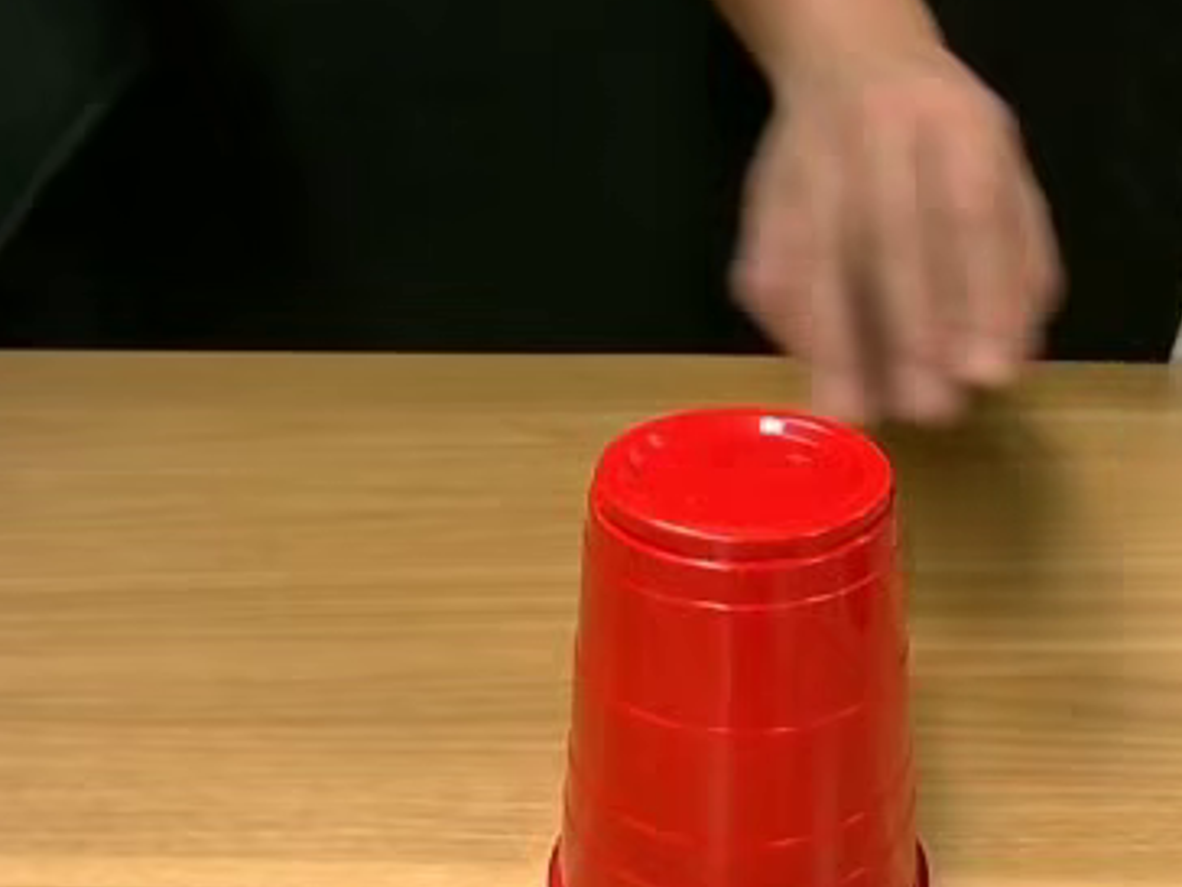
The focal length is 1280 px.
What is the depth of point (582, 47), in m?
0.605
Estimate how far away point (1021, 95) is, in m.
0.605
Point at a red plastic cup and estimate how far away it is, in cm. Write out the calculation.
Position in the image: (741, 865)
Opposite edges: (573, 716), (907, 716)
Size in pixels = 907 − 573 = 334 px
Physical size ≈ 7.2 cm
Depth = focal length × physical size ÷ size in pixels = 1280 × 7.2 ÷ 334 = 27.6 cm
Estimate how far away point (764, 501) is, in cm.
25.0
